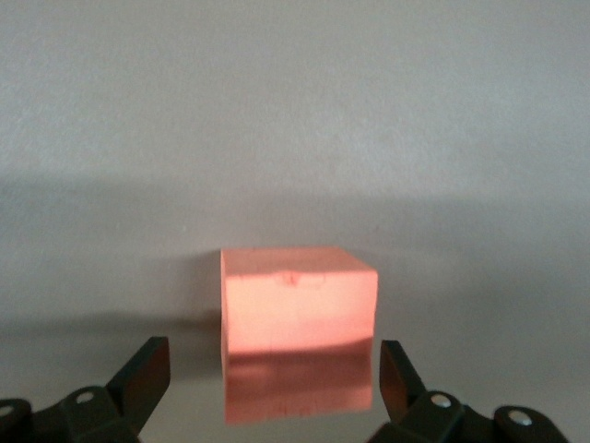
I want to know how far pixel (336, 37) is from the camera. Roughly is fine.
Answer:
0.18 meters.
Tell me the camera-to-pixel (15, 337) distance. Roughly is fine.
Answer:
0.17 meters.
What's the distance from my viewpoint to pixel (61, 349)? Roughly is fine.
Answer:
0.17 meters.
